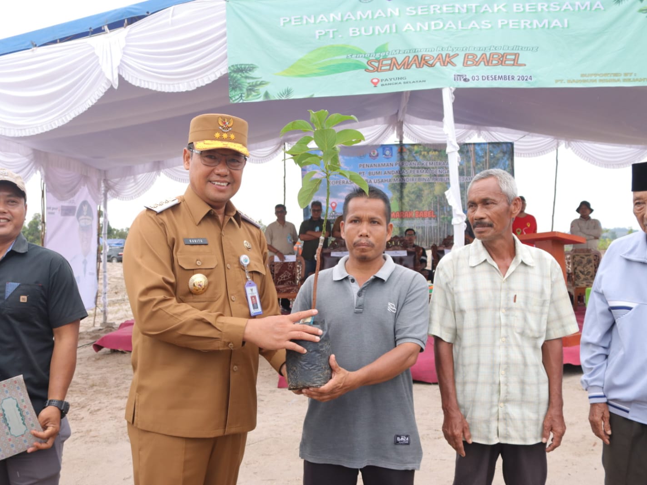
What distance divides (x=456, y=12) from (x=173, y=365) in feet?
15.0

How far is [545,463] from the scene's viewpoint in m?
2.05

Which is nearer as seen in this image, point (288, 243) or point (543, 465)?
point (543, 465)

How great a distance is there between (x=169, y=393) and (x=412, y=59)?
4.23m

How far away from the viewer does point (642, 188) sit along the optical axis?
212 cm

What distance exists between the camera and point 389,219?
6.84 feet

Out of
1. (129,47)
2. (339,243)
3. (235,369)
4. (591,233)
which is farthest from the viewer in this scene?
(591,233)

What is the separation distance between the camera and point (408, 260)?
804 cm

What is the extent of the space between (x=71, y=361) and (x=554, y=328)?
2016mm

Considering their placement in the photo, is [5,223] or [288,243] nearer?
[5,223]

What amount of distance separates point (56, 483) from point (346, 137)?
1837 millimetres

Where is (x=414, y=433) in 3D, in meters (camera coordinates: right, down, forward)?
(0.34, 0.71, 1.89)

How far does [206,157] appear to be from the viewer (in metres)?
1.94

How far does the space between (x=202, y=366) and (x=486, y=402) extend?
1.12 meters

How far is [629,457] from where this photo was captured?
2.09m

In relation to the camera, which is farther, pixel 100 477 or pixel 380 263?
pixel 100 477

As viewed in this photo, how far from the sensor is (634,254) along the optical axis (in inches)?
84.8

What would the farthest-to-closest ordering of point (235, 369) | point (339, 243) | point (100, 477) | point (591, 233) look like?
1. point (591, 233)
2. point (339, 243)
3. point (100, 477)
4. point (235, 369)

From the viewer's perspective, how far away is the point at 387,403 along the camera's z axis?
6.27 feet

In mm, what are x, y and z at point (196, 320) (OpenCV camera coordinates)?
(-428, 263, 1696)

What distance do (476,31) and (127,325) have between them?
6.37 metres

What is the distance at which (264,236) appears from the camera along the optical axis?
2212 mm

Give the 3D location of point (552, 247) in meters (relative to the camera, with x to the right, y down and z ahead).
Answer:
(2.42, 0.06, 5.41)
